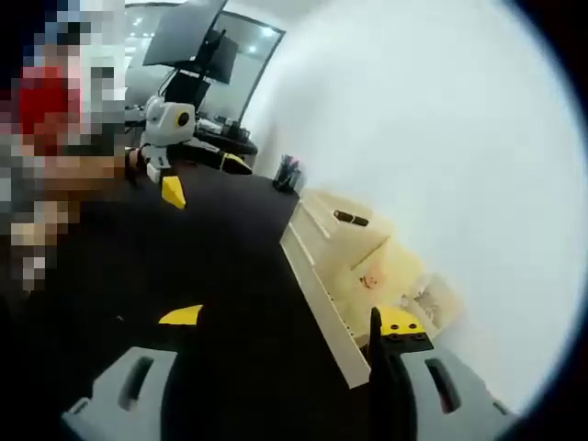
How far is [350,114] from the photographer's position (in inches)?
23.25

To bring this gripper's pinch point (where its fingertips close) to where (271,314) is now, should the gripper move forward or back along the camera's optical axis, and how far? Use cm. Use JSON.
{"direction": "forward", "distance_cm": 14.4}

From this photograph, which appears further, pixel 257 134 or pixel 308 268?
pixel 257 134

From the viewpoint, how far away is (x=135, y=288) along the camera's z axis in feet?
0.624

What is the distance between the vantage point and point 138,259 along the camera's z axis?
9.06 inches

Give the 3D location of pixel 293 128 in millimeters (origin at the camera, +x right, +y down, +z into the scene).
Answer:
(9, -482, 947)

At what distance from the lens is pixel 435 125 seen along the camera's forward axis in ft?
1.068

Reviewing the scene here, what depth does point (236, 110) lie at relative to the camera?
218.6 centimetres

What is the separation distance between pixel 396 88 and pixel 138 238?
733 millimetres

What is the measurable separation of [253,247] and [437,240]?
0.388 metres

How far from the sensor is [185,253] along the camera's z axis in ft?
0.970

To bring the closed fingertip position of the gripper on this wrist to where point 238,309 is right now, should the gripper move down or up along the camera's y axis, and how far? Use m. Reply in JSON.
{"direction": "down", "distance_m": 0.075}

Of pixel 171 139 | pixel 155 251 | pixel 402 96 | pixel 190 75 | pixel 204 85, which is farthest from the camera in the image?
pixel 204 85

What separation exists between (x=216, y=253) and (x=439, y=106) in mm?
599

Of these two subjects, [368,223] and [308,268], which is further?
[368,223]

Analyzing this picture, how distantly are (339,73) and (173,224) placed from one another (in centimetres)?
85.2

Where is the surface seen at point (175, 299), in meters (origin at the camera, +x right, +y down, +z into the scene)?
(-0.159, 0.109, 0.217)

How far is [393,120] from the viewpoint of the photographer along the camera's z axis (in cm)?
43.4

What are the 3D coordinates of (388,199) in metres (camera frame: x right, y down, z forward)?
(0.240, -0.049, 0.442)

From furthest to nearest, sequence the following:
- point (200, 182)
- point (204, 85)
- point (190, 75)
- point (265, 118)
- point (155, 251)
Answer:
point (265, 118) → point (204, 85) → point (190, 75) → point (200, 182) → point (155, 251)

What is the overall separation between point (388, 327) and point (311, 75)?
1.170 m

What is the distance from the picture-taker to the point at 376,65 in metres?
0.483

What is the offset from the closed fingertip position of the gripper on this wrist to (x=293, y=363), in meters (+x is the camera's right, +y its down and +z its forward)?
(-0.009, 0.137, 0.081)

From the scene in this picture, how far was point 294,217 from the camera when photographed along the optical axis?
413 millimetres

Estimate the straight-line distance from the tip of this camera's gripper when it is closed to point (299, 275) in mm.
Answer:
241

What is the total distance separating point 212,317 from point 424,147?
53.1cm

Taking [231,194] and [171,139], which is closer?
[171,139]
